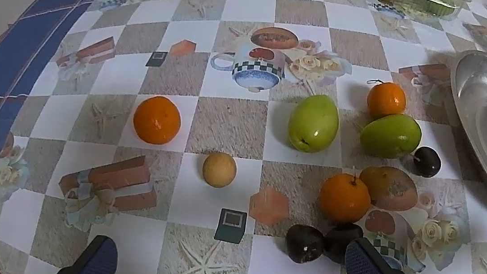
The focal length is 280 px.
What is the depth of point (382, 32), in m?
0.283
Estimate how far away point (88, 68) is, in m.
0.300
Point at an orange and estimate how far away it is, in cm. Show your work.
Position in the image: (157, 121)
Edge pixels: (140, 138), (174, 104)
Apparent size = √((174 − 140)² + (138 − 104)²) = 48 px
Actual size ≈ 3.9 cm
Distance from the camera = focal length × actual size ÷ apparent size = 280 × 3.9 ÷ 48 = 22.8 cm
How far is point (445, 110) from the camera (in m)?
0.227
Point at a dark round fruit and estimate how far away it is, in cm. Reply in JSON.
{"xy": [304, 241], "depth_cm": 16.8}
